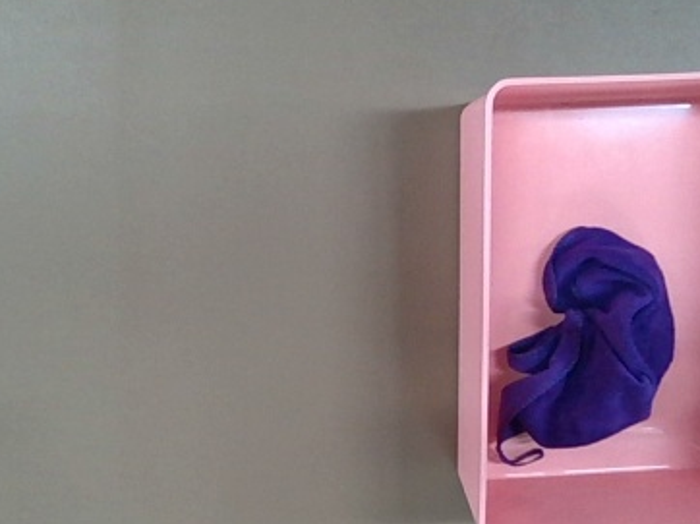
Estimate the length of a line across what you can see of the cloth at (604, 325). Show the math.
Real span ≈ 16.2 cm
Edge pixels: (549, 446), (640, 247)
Span in the image = √((640 - 549)² + (446 - 247)²) = 219 px
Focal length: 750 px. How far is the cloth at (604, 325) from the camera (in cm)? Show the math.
Depth = focal length · real span / span in the image = 750 · 16.2 / 219 = 55.5 cm
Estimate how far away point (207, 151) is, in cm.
55.3
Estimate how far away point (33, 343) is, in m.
0.584
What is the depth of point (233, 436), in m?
0.604
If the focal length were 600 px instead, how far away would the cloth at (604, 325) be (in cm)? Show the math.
Depth = focal length · real span / span in the image = 600 · 16.2 / 219 = 44.4 cm
